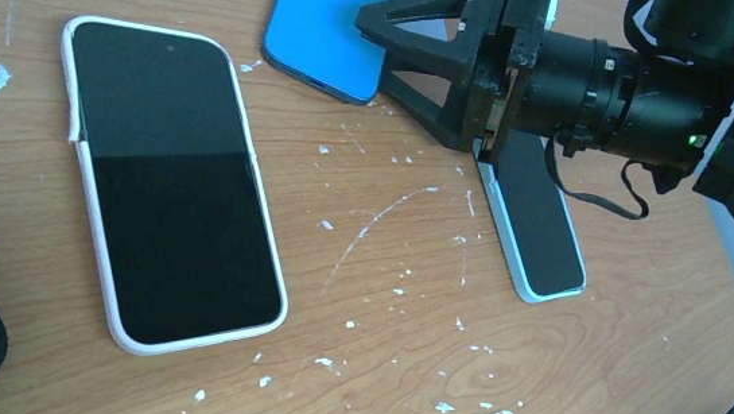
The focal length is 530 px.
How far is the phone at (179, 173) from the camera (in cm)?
23.5
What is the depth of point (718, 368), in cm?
53.1
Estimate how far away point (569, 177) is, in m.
0.457
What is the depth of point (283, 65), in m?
0.293
